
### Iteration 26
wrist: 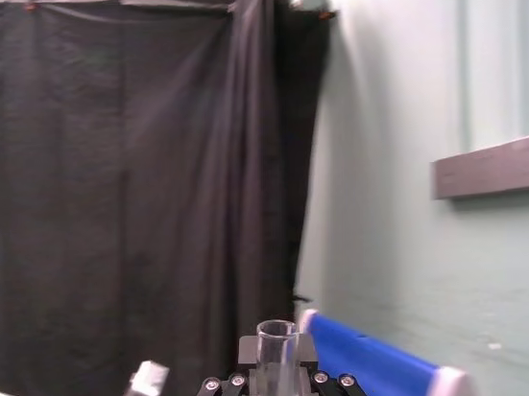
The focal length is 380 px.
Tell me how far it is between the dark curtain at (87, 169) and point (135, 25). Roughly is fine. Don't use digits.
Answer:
Fifty-two centimetres.
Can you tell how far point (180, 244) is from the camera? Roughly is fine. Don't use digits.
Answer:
One hundred twenty-five centimetres.
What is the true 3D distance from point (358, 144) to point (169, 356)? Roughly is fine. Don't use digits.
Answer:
Ninety-two centimetres.
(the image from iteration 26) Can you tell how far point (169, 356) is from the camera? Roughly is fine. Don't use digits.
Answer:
One hundred twenty centimetres.

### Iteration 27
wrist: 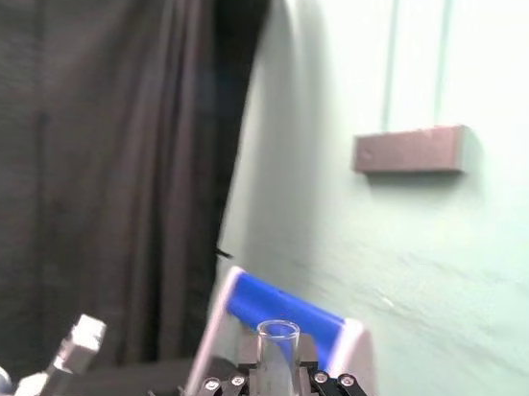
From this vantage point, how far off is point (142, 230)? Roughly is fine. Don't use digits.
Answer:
One hundred ten centimetres.

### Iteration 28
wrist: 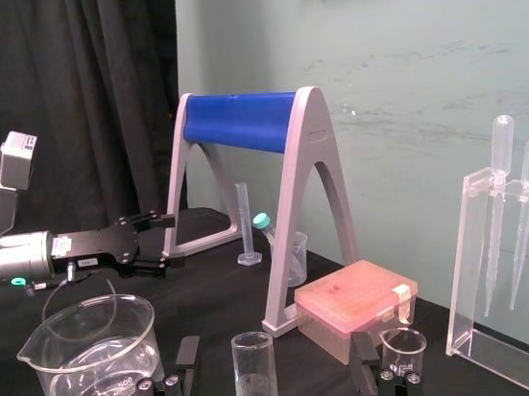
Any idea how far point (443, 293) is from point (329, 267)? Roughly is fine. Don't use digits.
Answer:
Thirty-three centimetres.
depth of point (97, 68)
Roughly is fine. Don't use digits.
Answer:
One hundred one centimetres.

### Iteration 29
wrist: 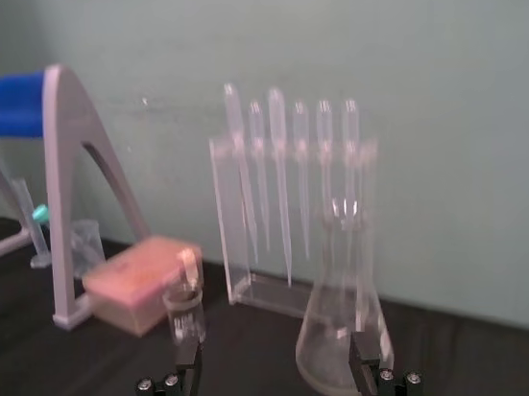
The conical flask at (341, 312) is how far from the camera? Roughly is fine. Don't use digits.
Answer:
Thirty-three centimetres.
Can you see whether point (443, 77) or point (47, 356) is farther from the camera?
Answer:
Point (443, 77).
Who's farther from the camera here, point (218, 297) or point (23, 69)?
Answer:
Point (23, 69).
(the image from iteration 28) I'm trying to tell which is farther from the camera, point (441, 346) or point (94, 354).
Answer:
Point (441, 346).
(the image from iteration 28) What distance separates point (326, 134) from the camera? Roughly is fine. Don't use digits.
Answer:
Forty-three centimetres.
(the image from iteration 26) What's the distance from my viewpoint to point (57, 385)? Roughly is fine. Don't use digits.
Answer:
One hundred fifteen centimetres.
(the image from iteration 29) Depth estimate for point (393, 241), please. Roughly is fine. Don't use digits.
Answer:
Sixty-six centimetres.
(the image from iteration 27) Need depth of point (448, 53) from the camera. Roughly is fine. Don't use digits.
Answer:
Seventy-seven centimetres.
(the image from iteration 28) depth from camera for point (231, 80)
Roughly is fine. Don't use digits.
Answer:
One hundred twenty centimetres.
